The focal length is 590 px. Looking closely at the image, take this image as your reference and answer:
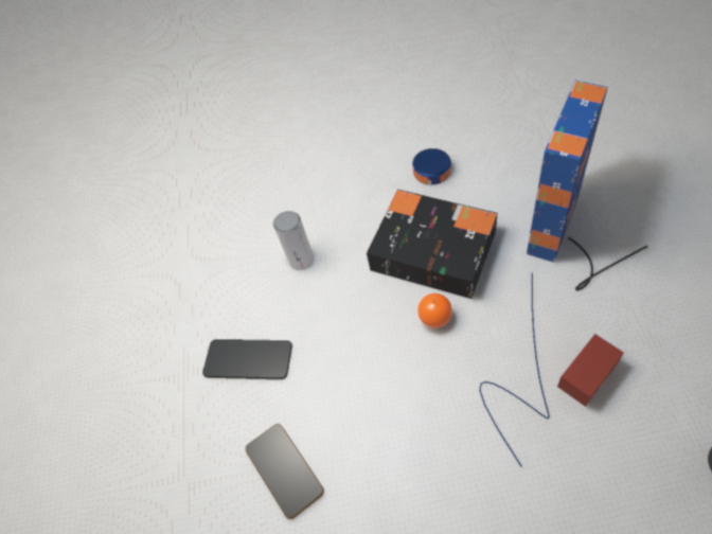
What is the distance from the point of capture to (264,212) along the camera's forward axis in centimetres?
130.3

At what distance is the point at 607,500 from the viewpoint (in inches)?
34.75

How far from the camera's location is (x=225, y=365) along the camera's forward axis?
1100 millimetres

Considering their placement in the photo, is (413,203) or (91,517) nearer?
(91,517)

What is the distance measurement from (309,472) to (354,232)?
494mm

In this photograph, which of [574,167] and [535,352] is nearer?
[574,167]

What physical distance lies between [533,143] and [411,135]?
28.0 cm

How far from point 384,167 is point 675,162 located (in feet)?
2.075

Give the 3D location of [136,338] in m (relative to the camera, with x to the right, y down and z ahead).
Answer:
(-0.423, 0.138, 1.169)

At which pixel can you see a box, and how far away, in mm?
(589,370), 953 mm

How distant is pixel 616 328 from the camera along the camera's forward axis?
1.035 meters

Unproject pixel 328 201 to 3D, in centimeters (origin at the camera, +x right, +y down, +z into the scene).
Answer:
(-5.8, -14.3, 129.5)

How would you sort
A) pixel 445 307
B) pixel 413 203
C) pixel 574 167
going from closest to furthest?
pixel 574 167
pixel 445 307
pixel 413 203

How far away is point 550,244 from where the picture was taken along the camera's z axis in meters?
1.088

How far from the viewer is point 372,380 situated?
104.9 centimetres

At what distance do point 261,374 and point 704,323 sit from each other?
2.633 ft

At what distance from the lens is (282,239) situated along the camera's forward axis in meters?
1.119

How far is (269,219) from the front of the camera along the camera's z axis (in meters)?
1.289

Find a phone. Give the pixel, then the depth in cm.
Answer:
(284,470), 97.6 cm
